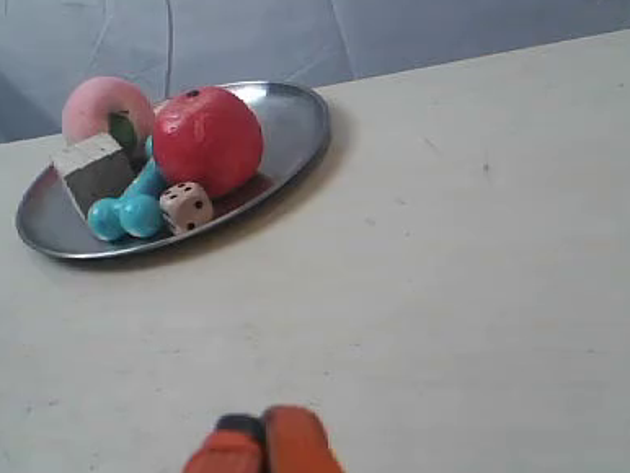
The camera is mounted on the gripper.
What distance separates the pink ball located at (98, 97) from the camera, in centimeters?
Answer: 66
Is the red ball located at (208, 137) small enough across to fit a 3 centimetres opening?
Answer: no
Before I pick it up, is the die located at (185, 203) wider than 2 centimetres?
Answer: yes
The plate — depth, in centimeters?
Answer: 68
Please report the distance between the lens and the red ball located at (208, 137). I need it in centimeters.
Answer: 55
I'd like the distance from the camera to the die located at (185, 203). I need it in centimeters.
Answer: 54
